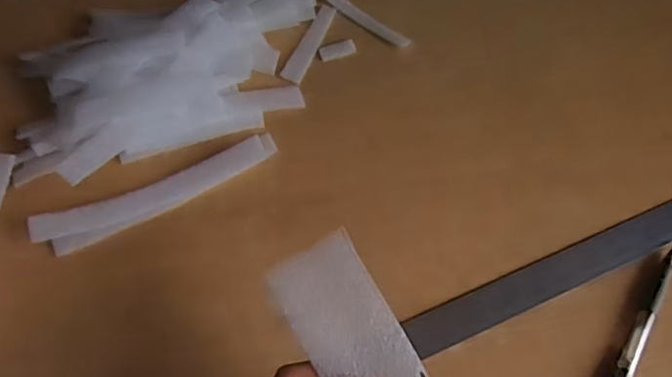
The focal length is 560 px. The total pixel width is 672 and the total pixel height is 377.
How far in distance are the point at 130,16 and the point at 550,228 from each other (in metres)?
0.443

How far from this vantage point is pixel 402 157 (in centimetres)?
49.9

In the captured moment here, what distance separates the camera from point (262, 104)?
1.696 feet

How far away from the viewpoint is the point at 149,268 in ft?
1.502

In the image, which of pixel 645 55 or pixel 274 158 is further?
pixel 645 55

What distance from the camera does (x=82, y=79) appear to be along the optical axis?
498 millimetres

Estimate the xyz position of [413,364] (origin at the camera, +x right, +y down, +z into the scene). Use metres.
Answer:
(0.043, 0.098, 0.319)

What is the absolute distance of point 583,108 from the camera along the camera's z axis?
516 mm

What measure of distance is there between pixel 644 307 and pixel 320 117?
301 mm

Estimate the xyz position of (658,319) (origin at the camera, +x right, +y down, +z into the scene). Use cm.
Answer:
(23.3, 9.4, 40.8)

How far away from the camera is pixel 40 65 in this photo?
1.682 feet

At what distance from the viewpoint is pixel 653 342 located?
402 mm

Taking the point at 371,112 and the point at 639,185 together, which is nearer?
the point at 639,185

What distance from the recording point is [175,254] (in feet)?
1.521

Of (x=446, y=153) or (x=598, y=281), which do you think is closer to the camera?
(x=598, y=281)

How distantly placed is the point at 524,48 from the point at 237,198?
1.013ft

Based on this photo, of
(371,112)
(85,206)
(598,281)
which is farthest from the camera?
(371,112)

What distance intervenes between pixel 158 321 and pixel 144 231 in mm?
76

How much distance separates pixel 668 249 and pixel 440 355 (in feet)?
0.642

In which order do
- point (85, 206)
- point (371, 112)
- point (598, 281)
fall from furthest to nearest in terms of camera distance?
point (371, 112)
point (85, 206)
point (598, 281)

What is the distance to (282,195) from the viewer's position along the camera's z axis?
479 millimetres

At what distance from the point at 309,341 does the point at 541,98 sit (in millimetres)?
330

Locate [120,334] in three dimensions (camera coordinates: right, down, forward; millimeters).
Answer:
(-161, 109, 431)
